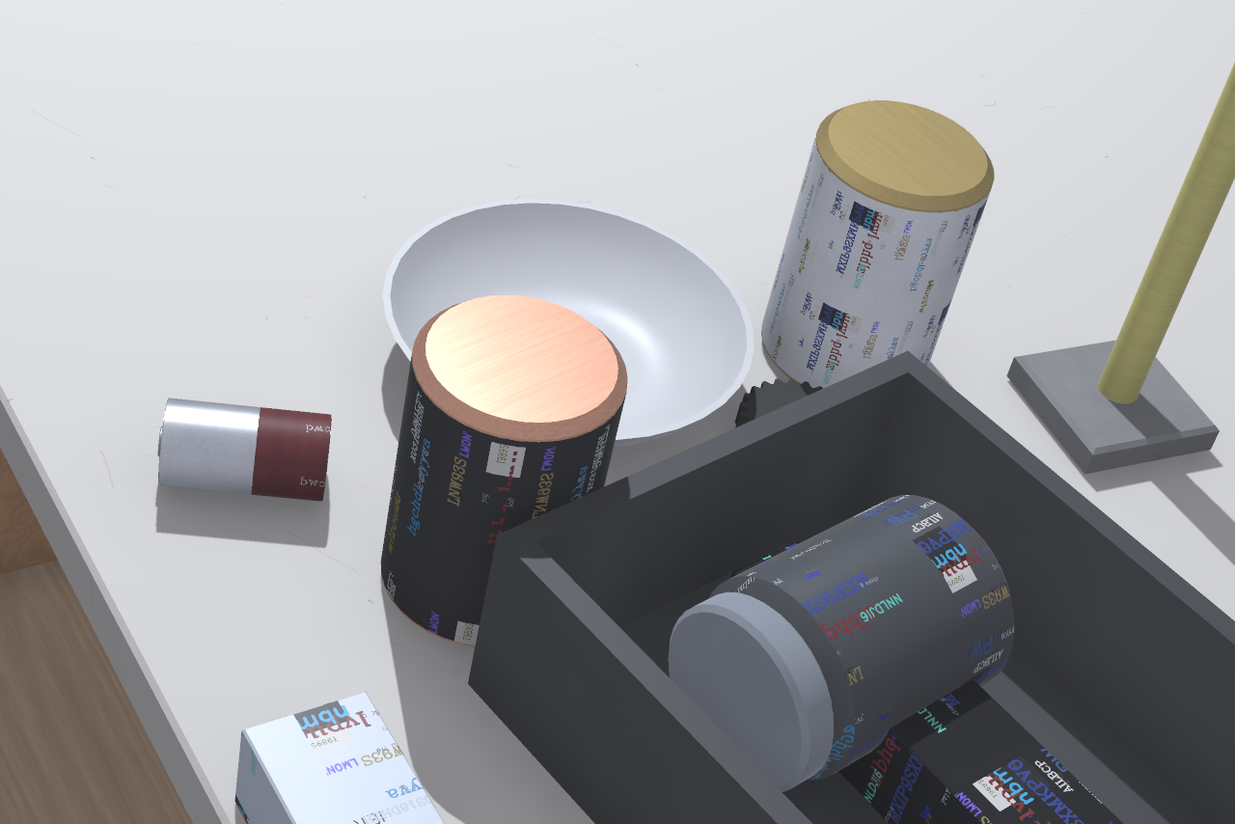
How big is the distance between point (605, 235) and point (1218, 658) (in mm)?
328

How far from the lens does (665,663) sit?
2.585 feet

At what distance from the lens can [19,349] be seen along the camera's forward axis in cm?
85.6

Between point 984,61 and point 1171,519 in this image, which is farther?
point 984,61

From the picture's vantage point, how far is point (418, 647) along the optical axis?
776 mm

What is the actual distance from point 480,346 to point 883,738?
19.0 cm

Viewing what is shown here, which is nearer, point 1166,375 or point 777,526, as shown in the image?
point 777,526

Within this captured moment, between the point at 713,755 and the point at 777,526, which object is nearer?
the point at 713,755

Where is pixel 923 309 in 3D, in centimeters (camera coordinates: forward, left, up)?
(89.0, -12.6, 4.2)

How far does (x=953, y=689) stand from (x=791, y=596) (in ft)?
0.246

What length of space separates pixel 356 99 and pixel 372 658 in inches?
13.80

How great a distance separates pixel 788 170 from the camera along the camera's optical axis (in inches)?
41.20

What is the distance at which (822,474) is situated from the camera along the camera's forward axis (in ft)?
2.718

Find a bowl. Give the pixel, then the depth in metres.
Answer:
[598,279], 0.938 metres

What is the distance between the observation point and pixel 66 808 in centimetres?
148.8

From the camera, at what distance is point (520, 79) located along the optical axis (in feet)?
3.492

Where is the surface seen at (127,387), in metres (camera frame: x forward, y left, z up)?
(0.851, 0.192, 0.010)

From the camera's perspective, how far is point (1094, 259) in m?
1.036
